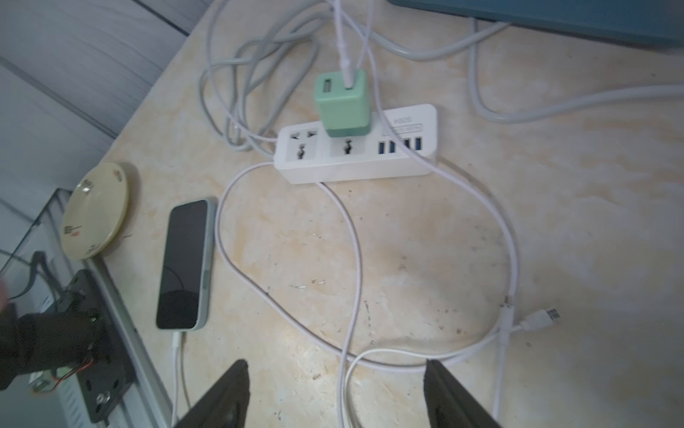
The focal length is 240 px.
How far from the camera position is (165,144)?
1.241 feet

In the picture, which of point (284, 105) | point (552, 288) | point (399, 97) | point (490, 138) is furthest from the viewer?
point (284, 105)

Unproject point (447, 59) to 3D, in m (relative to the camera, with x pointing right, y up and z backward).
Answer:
(0.110, 0.153, -0.240)

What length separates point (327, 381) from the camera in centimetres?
21.3

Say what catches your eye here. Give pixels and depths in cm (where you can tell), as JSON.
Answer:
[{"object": "charging cable", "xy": [525, 326]}, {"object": "white power strip", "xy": [355, 160], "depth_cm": 21.9}]

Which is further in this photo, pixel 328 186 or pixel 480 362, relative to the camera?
pixel 328 186

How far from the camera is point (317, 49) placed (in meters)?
0.307

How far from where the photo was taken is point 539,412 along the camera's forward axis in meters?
0.161

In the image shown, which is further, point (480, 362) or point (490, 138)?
point (490, 138)

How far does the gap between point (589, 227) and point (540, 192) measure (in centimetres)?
3.7

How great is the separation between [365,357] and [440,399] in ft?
0.460

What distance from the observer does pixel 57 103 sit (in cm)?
42.2

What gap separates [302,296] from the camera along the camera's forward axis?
0.240 meters

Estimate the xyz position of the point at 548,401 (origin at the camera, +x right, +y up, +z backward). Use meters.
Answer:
(0.141, -0.112, -0.160)

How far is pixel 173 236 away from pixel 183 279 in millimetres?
60

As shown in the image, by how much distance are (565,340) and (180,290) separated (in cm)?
36.7

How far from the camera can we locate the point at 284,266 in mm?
254

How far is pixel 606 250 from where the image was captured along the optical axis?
0.167m
